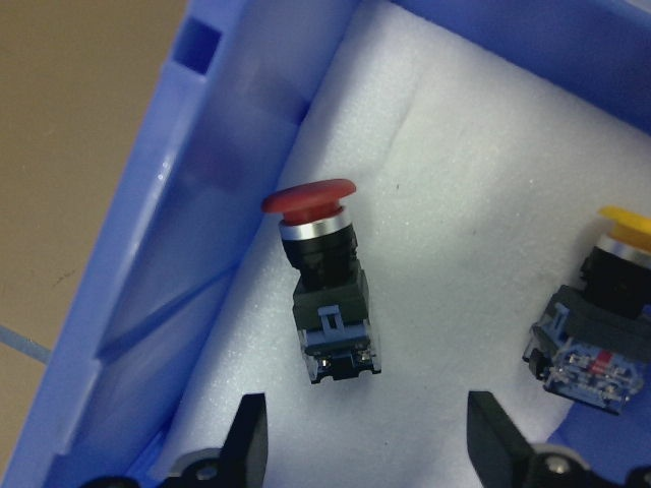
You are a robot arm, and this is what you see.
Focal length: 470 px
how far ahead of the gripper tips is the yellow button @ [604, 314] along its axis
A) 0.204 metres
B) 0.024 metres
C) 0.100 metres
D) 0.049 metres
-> B
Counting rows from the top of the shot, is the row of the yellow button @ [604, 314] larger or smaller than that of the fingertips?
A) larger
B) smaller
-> B
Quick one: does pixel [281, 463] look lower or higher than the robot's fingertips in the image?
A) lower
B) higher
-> A
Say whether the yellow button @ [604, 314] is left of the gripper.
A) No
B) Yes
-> A
